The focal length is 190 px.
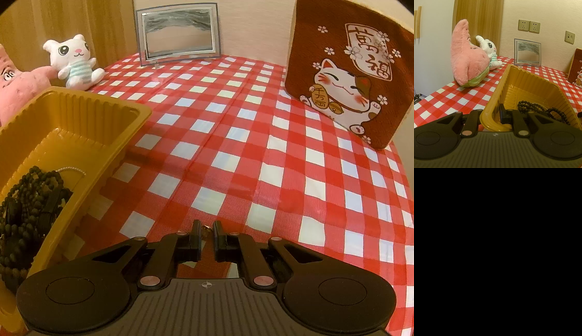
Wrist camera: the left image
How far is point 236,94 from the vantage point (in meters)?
0.33

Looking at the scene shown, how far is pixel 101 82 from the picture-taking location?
1.335 ft

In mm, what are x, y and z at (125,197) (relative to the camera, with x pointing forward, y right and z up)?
(194, -87, -20)

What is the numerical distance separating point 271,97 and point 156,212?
11.21 inches

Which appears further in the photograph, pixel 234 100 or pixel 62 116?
pixel 234 100

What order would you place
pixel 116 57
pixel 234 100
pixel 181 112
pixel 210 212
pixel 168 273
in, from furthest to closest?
pixel 116 57
pixel 234 100
pixel 181 112
pixel 210 212
pixel 168 273

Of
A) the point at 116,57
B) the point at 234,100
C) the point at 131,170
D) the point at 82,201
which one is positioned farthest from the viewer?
the point at 116,57

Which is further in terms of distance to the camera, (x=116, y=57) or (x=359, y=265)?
(x=116, y=57)

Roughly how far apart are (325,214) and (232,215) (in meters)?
0.10

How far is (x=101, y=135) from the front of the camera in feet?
0.77

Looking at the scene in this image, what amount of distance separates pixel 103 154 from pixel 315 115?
0.33 metres

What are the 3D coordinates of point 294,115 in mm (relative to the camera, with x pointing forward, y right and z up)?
(285, 145, 104)

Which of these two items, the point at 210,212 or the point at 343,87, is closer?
the point at 210,212

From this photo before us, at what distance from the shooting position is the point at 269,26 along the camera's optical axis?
0.39 metres

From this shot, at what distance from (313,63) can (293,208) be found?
260mm

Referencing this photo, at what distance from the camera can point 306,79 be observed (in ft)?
0.92

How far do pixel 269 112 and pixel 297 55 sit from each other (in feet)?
0.43

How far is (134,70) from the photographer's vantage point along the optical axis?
44.4cm

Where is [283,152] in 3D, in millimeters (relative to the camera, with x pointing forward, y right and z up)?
(230, 98, 34)

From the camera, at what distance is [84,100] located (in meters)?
0.21

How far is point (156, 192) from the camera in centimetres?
19.8

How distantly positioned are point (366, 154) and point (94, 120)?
409mm

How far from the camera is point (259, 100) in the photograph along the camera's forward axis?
315 mm
